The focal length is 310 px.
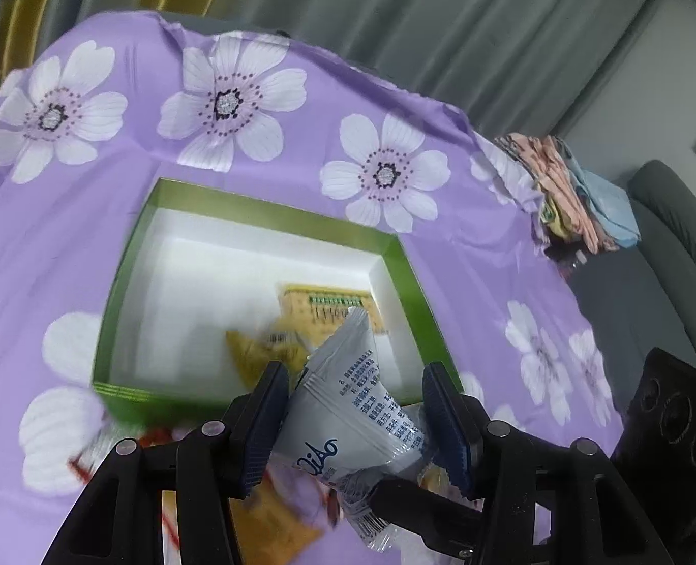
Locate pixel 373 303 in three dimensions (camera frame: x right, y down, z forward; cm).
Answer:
(2.9, 2.3, 34.5)

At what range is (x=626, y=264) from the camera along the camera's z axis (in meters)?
0.636

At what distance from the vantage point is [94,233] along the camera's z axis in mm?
237

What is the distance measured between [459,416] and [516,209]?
0.652 metres

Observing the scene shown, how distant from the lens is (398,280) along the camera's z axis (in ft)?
1.128

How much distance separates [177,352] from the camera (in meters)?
0.220

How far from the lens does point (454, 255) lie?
1.741ft

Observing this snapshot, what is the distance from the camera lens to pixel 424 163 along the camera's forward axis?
53.5 cm

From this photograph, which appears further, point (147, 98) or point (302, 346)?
point (147, 98)

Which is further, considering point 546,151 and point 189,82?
point 546,151

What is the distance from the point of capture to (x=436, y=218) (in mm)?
561

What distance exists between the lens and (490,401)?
34.4 centimetres

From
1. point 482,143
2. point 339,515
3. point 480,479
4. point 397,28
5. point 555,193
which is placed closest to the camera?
point 480,479

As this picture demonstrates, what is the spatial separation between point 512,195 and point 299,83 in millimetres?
486

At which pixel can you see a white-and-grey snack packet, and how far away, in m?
(355,412), 0.094 m

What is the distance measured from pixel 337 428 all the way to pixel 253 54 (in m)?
0.483

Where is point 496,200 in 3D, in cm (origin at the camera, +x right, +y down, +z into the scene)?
(30.7, -17.0, 58.2)

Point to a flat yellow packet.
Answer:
[330,306]

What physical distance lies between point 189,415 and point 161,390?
0.060 meters

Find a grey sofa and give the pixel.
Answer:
(690, 255)

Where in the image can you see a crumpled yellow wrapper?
[252,351]
